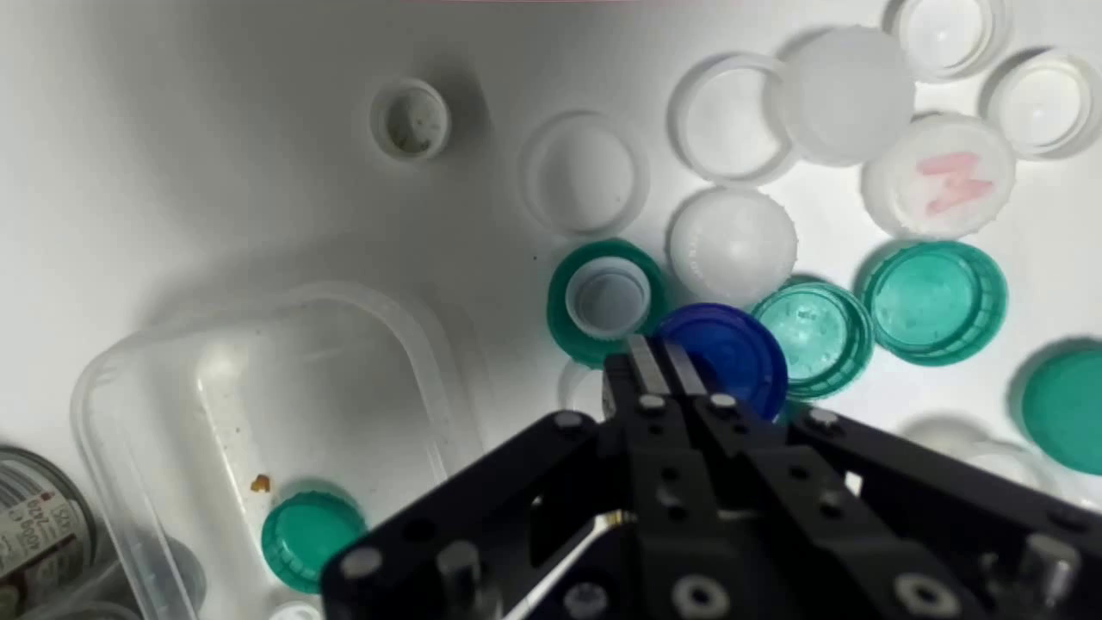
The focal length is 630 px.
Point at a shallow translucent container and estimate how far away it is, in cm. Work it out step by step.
Location: (296, 390)
Endpoints: (102, 504), (468, 397)
Size in the image = sqrt((468 - 102)^2 + (504 - 397)^2) = 381 px
Actual size ≈ 13.5 cm
Distance = focal length * actual size / size in the image = 630 * 13.5 / 381 = 22.3 cm
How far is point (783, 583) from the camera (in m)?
0.09
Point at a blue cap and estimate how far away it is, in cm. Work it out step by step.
Location: (721, 334)
Endpoints: (685, 306), (783, 403)
Size in the image = sqrt((783 - 685)^2 + (403 - 306)^2) = 138 px
Actual size ≈ 3.7 cm
Distance = focal length * actual size / size in the image = 630 * 3.7 / 138 = 16.9 cm
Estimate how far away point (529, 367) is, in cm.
23.1
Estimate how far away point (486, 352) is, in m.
0.23
